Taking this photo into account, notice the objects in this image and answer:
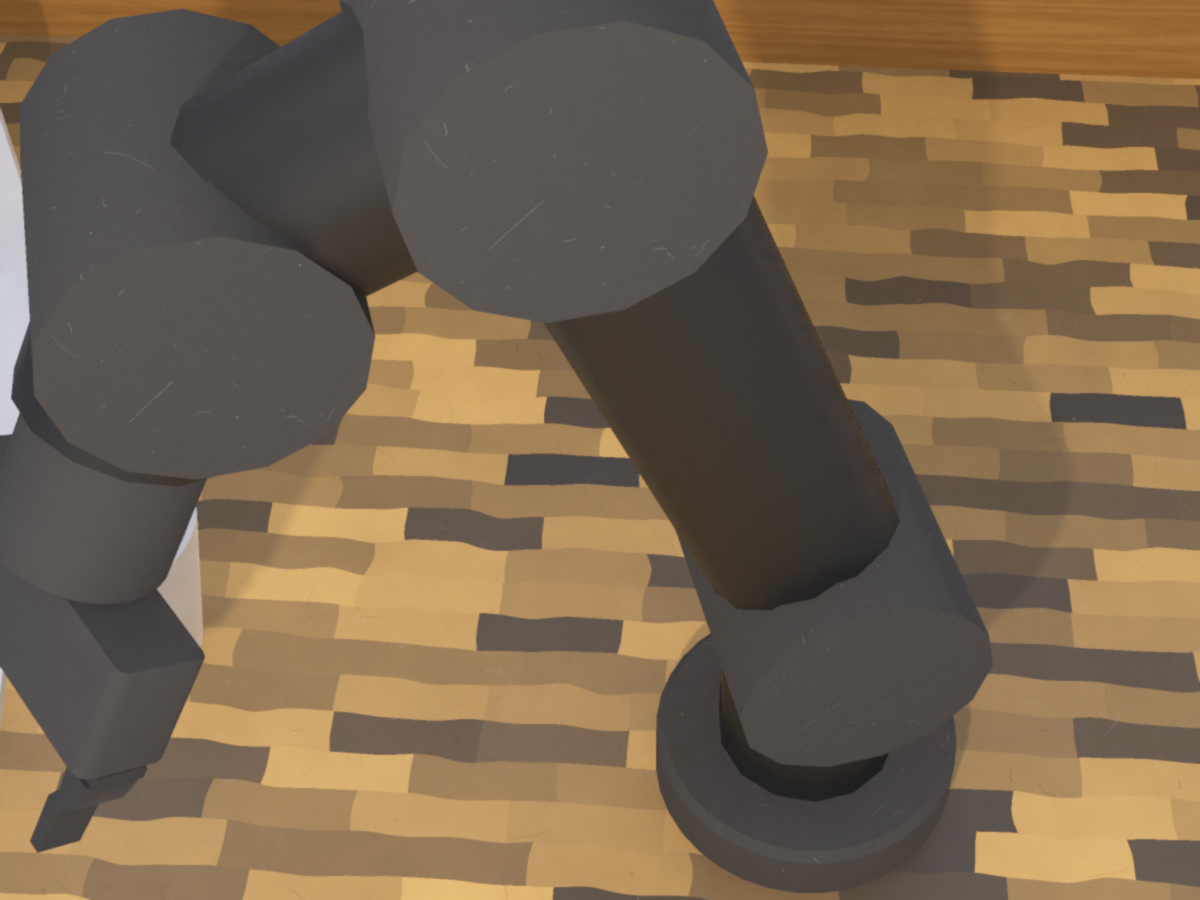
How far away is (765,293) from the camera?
2.003ft

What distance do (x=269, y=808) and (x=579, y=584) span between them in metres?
0.192

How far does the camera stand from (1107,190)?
45.47 inches

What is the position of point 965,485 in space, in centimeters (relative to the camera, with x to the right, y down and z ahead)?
(19.3, 1.9, 100.4)

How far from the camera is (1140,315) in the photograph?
3.559ft

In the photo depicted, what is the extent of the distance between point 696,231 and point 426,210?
80mm

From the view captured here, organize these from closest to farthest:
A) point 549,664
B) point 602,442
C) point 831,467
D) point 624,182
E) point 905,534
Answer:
point 624,182
point 831,467
point 905,534
point 549,664
point 602,442

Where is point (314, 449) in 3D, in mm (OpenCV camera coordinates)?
(-155, 0, 1028)

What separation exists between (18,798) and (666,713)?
0.306 meters

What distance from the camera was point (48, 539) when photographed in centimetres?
64.6

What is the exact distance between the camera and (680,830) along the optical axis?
0.867 metres

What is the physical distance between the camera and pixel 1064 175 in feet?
3.821

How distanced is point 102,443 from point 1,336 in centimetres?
51.6

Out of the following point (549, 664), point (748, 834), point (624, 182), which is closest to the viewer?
point (624, 182)

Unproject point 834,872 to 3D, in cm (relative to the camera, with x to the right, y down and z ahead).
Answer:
(10.3, 18.5, 83.3)

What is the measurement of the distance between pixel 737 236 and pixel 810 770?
0.315 metres

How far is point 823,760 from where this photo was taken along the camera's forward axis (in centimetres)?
78.1

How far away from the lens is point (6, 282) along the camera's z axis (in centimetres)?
110.7

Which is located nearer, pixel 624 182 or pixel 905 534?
pixel 624 182

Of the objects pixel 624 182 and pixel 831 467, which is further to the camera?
pixel 831 467

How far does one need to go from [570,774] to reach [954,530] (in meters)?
0.245

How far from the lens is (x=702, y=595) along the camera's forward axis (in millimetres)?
775

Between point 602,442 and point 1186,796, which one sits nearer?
point 1186,796
